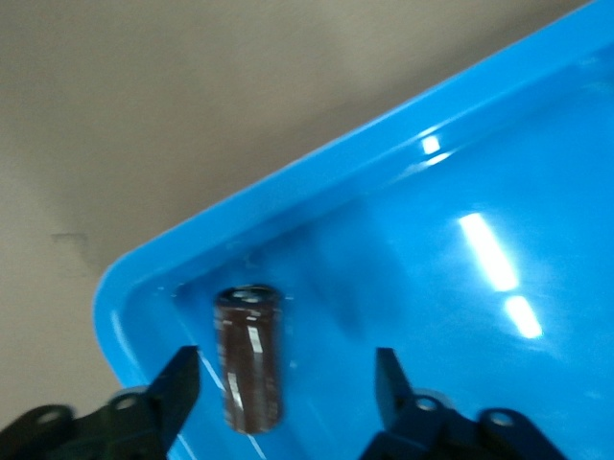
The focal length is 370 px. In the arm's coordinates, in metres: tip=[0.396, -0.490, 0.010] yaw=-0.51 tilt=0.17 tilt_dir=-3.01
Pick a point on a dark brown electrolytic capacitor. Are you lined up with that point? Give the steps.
Dark brown electrolytic capacitor: at (246, 309)
Spot straight below the gripper: (286, 374)
Error right in the picture ≈ -0.010 m
Error up in the picture ≈ 0.039 m
Picture right, in the arm's axes = (cos(yaw), sin(yaw)) = (cos(-0.51), sin(-0.51)) = (0.873, -0.488)
Picture up, in the arm's axes = (-sin(yaw), cos(yaw)) = (0.488, 0.873)
Move = error right × picture right + error up × picture up = -0.010 × (0.873, -0.488) + 0.039 × (0.488, 0.873) = (0.010, 0.039) m
Target = tip + move = (0.396, -0.490) + (0.010, 0.039) = (0.406, -0.451) m
Length of the move = √(0.010² + 0.039²) = 0.040 m
Lined up (within 0.02 m)? 0.040 ≥ 0.02, so no
